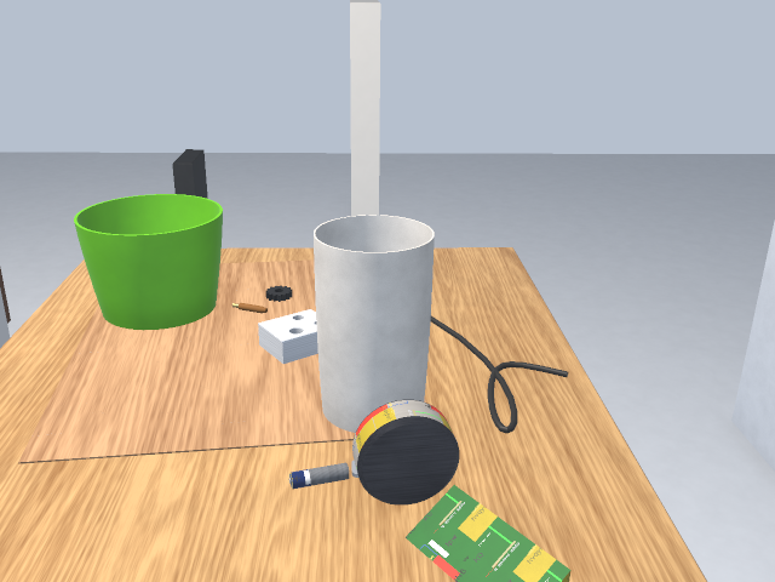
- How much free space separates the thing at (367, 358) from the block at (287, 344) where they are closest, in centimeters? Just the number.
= 8
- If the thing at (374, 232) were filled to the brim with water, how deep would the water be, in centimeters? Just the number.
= 18
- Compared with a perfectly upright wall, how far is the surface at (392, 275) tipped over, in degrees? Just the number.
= 0
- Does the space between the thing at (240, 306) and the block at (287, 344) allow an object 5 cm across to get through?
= Yes.
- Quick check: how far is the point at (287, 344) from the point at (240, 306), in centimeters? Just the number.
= 16
